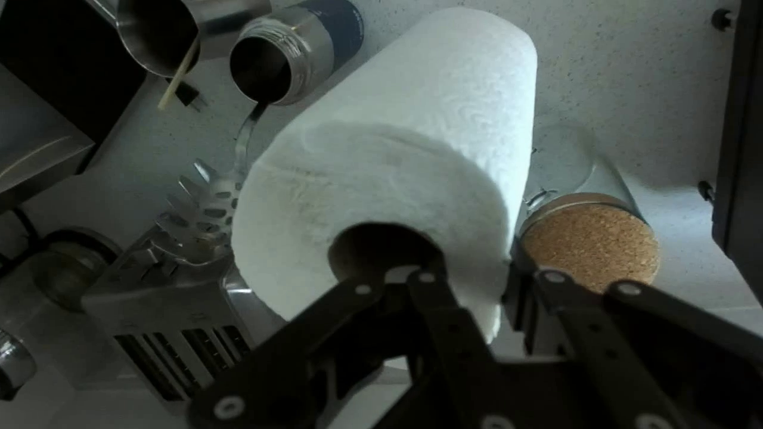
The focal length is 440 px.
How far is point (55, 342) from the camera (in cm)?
68.3
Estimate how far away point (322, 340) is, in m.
0.10
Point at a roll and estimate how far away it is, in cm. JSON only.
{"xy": [401, 154], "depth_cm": 13.4}
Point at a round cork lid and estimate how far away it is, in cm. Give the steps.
Location: (586, 239)
Edge pixels: (538, 216), (656, 271)
Size in the image = sqrt((656 - 538)**2 + (271 - 216)**2) = 130 px
Real size ~ 10.7 cm
Distance = focal length * real size / size in the image = 440 * 10.7 / 130 = 36.2 cm
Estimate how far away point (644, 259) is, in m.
0.36
